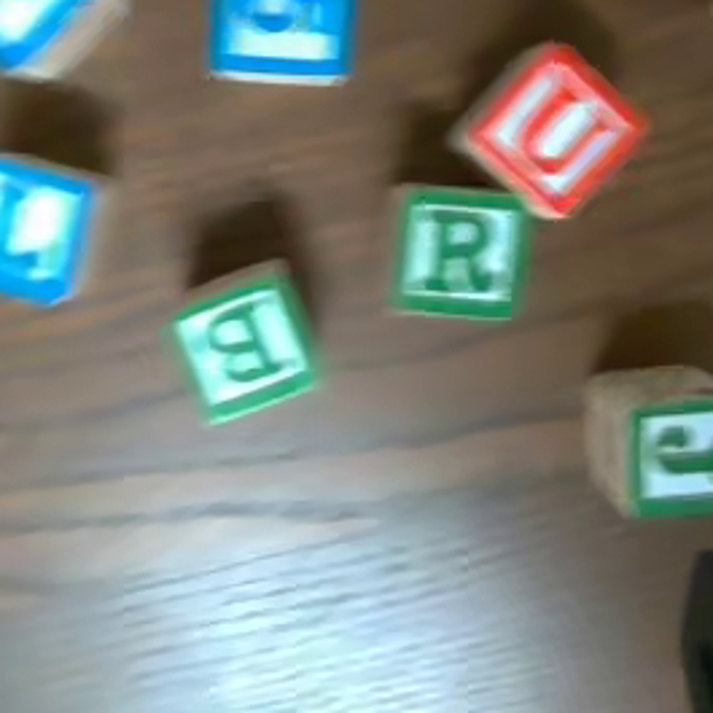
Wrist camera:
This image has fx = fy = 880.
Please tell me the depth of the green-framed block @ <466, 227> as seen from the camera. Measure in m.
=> 0.21m
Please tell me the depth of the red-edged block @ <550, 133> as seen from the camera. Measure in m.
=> 0.20m
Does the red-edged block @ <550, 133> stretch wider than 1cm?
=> Yes
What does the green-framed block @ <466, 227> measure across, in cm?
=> 3cm
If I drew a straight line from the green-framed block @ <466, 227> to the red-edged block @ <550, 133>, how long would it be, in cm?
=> 3cm
